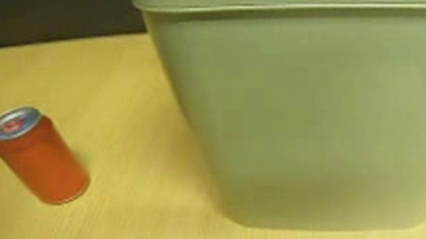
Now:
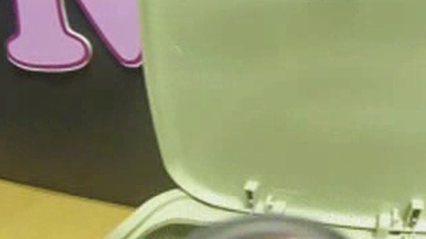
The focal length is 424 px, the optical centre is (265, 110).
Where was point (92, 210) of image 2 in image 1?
[96, 43]
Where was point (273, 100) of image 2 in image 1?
out of view
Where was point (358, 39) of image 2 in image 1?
out of view
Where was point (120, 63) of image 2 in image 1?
out of view
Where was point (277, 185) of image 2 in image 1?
out of view
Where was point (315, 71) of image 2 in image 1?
out of view
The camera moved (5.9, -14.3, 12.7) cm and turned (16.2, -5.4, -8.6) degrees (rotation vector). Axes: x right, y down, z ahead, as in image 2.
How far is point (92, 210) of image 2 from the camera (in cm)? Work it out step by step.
Match in image 1: (96, 43)
Lens distortion: too large to triangulate
Estimated depth ≈ 67.1 cm
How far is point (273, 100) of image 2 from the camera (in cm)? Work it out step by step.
Match in image 1: out of view, so can't triangulate
Estimated depth ≈ 20.9 cm
